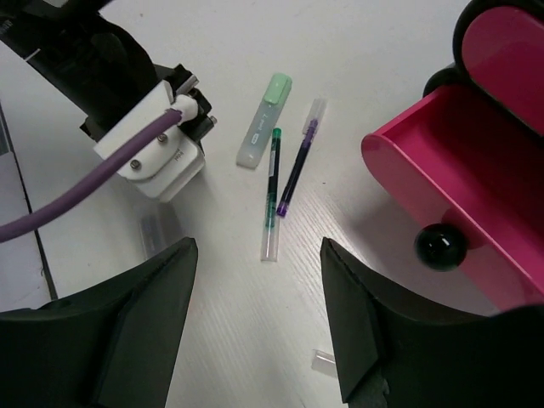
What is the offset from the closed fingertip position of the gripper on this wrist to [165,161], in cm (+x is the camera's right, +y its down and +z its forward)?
(-5.1, -4.2, 3.0)

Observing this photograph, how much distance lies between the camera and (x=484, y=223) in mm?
237

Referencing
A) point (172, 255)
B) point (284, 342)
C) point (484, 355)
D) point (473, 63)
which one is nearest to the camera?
point (484, 355)

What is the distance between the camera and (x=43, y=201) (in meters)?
0.353

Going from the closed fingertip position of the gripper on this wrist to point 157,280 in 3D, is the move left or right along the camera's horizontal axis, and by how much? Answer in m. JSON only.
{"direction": "left", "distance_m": 0.028}

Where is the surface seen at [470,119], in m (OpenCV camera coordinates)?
(0.154, -0.070, 0.257)

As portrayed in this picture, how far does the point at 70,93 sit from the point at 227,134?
0.171m

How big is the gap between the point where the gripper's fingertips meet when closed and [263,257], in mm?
165

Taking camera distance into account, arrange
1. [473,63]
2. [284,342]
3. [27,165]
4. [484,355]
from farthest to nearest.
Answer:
[27,165]
[284,342]
[473,63]
[484,355]

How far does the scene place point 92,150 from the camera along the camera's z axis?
0.373 metres

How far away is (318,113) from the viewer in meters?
0.367

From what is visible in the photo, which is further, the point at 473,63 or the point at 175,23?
the point at 175,23

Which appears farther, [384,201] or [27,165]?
[27,165]

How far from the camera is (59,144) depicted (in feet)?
1.245

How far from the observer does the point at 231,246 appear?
0.319 meters

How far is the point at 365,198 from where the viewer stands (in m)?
0.327

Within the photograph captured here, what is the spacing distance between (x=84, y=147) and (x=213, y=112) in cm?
15.2

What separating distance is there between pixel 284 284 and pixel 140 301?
0.736 ft

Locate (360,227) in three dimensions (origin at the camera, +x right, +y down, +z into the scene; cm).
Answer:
(8.4, 1.7, 31.6)

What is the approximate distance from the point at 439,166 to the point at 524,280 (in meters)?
0.103

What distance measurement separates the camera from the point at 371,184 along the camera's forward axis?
332 mm

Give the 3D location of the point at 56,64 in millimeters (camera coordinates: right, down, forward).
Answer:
(-131, -88, 200)

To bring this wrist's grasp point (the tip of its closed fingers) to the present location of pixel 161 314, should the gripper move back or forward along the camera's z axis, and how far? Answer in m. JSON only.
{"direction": "back", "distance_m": 0.046}

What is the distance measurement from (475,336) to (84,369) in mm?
66

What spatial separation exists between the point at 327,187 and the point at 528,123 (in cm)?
17.0

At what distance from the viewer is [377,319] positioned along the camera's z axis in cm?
7.4
